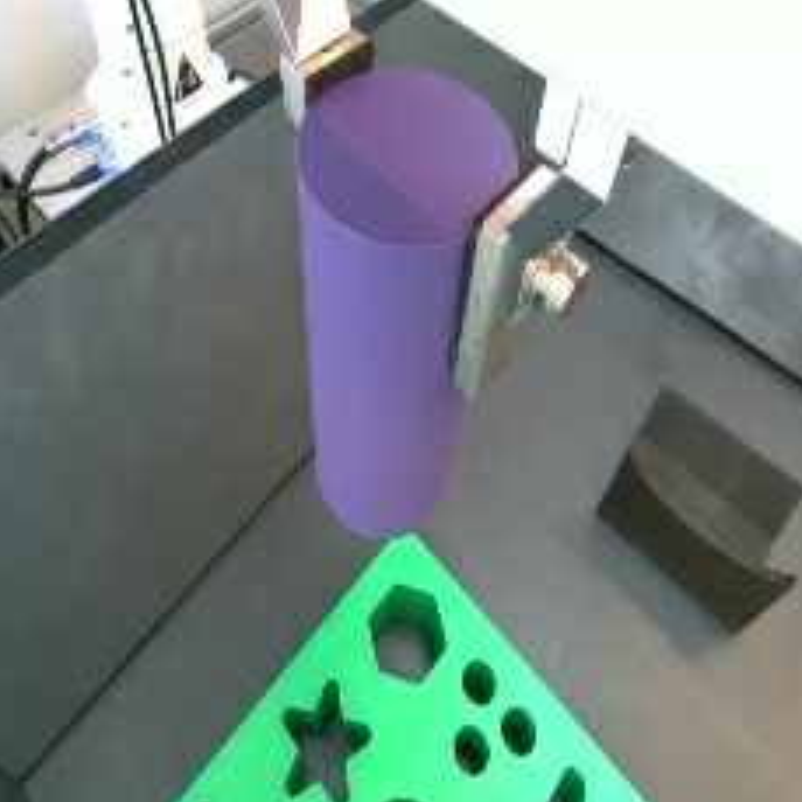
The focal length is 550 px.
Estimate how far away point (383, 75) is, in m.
0.145
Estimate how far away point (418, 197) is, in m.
0.121
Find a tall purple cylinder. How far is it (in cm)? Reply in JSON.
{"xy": [397, 309], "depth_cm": 12.4}
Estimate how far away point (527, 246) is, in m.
0.109
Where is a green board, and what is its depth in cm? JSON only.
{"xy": [404, 730], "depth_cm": 34.2}
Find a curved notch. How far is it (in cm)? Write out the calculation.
Position in the image: (712, 502)
Endpoints: (659, 565), (758, 452)
Size in pixels = sqrt((758 - 659)**2 + (565 - 452)**2) = 150 px
Real size ~ 11.4 cm
Distance = focal length * real size / size in pixels = 550 * 11.4 / 150 = 41.8 cm
